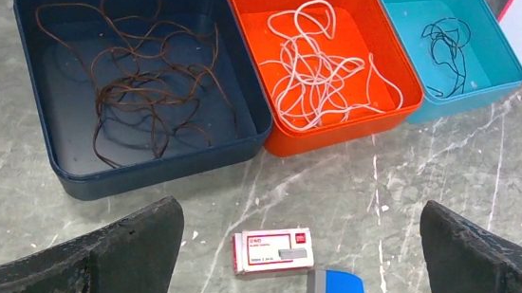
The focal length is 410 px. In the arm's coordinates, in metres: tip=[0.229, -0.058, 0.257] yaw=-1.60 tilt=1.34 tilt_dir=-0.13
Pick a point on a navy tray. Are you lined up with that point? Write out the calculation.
Navy tray: at (195, 7)
Going straight down, the gripper lands at: (200, 285)
Gap right in the picture ≈ -0.045 m
Gap up in the picture ≈ 0.288 m
Picture right, in the arm's axes = (cos(yaw), sin(yaw)) = (cos(-1.60), sin(-1.60)) = (-0.029, -1.000)
Picture up, in the arm's axes = (-sin(yaw), cos(yaw)) = (1.000, -0.029)
Move = gap right × picture right + gap up × picture up = -0.045 × (-0.029, -1.000) + 0.288 × (1.000, -0.029) = (0.289, 0.037) m
New position = tip + move = (0.229, -0.058) + (0.289, 0.037) = (0.518, -0.021) m
Distance to move = √(0.289² + 0.037²) = 0.291 m
Lined up (within 0.02 m)? 0.291 ≥ 0.02, so no
